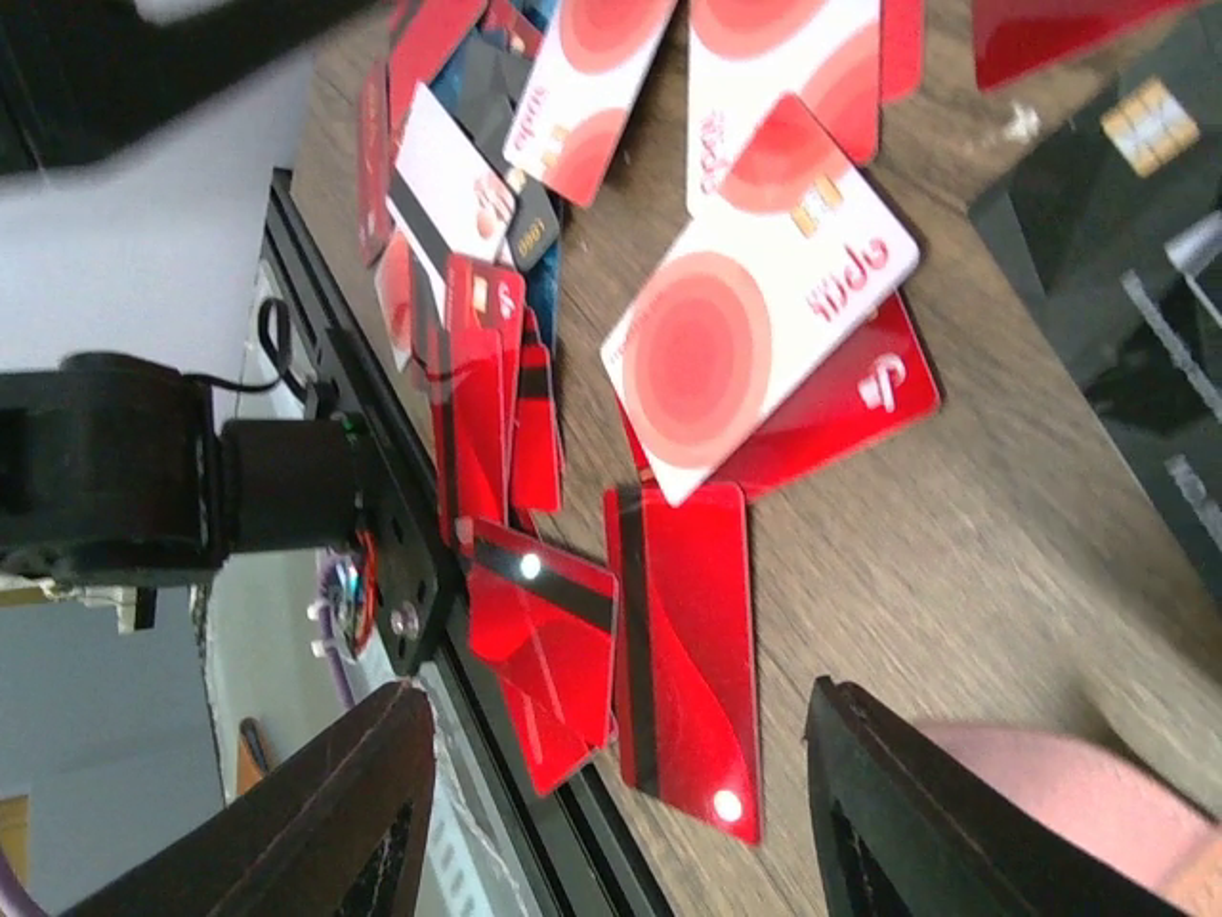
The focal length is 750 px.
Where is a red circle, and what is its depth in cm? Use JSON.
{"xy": [697, 352], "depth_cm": 18.5}
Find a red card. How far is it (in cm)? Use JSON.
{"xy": [684, 648], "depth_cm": 19.2}
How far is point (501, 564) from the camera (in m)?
0.265
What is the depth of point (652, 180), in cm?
20.1
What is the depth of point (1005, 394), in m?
0.128
